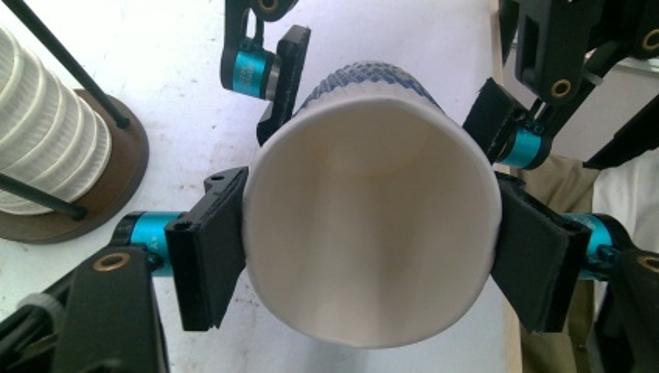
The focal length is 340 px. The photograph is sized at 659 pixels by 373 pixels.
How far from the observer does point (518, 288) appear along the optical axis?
0.07 metres

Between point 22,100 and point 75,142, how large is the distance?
3.5 cm

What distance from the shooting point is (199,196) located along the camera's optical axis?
0.21 m

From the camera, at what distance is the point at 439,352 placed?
0.18m

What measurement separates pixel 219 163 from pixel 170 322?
0.328ft

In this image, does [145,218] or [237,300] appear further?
[237,300]

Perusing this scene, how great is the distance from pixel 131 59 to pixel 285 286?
250 millimetres

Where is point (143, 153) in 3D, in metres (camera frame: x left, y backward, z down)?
(0.121, -0.220, -0.021)

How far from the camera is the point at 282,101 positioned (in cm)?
10.8

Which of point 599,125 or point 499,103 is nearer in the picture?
point 499,103

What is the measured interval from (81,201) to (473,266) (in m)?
0.22

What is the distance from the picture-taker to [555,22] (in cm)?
9.1

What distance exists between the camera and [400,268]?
0.340 ft

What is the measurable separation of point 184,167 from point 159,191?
2.2cm

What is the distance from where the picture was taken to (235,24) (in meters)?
0.10

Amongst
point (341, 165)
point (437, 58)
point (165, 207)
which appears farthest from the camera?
point (437, 58)

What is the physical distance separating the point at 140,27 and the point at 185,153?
128 millimetres

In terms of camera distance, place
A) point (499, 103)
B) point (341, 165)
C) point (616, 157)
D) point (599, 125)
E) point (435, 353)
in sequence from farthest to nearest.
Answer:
point (599, 125) > point (616, 157) > point (435, 353) > point (341, 165) > point (499, 103)

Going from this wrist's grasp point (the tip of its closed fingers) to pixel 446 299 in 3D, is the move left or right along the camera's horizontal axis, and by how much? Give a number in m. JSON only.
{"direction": "right", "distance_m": 0.020}

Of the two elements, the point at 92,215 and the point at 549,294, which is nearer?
the point at 549,294

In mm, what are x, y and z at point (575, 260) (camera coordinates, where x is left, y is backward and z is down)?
(-46, -63, 14)

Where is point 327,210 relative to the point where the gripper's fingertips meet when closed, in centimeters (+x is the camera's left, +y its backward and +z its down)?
(1.1, -1.7, 0.3)

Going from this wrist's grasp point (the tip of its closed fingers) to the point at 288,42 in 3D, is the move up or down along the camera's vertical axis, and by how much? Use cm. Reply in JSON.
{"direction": "up", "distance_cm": 5.2}

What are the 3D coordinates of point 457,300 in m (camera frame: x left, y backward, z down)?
(-0.033, -0.085, 0.029)

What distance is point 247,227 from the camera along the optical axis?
8.6 cm

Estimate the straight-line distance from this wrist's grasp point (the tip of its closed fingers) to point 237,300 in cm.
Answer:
11.8

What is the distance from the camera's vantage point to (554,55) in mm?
96
